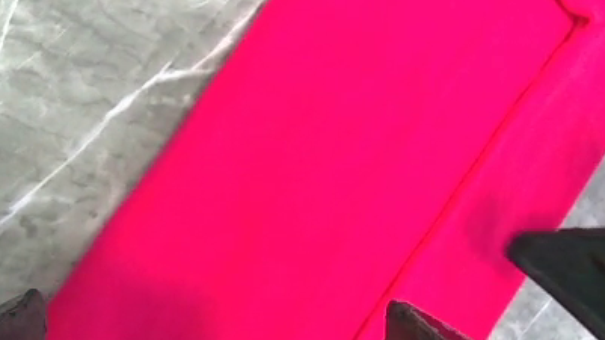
For the fingertips to be even with the cloth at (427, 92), the arm must advance 16.4 cm.
